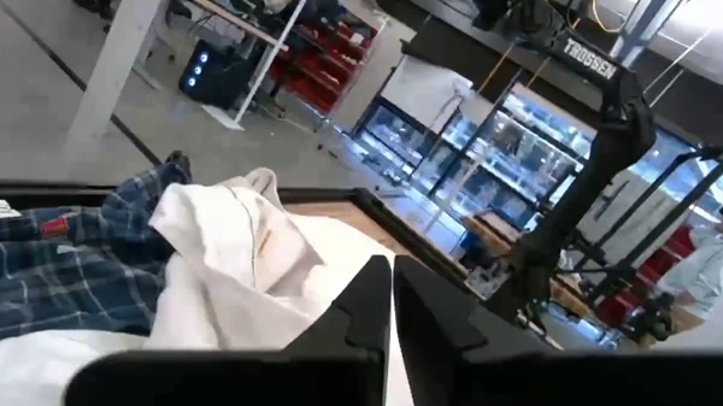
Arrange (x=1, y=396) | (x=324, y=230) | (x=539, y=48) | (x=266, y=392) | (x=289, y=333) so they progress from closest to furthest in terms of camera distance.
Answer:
(x=266, y=392)
(x=1, y=396)
(x=289, y=333)
(x=324, y=230)
(x=539, y=48)

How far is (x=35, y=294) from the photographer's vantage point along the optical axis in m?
0.258

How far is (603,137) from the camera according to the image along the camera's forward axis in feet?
2.142

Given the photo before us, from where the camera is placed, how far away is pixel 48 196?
1.040 ft

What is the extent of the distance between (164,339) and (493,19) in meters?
0.618

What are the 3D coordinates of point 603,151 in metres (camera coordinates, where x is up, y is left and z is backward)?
(0.087, -0.407, -0.657)

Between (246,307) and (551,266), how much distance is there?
2.128 feet

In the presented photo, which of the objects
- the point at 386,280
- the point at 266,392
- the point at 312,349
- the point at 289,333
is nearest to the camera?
the point at 266,392

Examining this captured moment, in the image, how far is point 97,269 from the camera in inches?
11.67

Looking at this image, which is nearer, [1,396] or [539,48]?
[1,396]

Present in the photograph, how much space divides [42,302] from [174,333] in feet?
0.420

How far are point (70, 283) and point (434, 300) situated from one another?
31.0 cm

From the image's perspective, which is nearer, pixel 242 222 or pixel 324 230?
pixel 242 222

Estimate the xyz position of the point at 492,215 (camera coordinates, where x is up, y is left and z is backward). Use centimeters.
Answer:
(-9.8, -105.1, -314.9)

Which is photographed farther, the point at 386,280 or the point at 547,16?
the point at 547,16

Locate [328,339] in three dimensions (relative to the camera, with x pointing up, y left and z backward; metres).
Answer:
(-0.021, 0.005, -0.061)

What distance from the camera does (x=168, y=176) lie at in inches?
15.51

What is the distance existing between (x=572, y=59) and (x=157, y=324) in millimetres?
664

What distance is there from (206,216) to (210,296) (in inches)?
2.41

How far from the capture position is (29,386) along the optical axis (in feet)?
0.493

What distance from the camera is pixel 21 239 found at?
26.7 cm

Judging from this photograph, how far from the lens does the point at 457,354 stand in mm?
60

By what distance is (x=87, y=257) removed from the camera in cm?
29.4
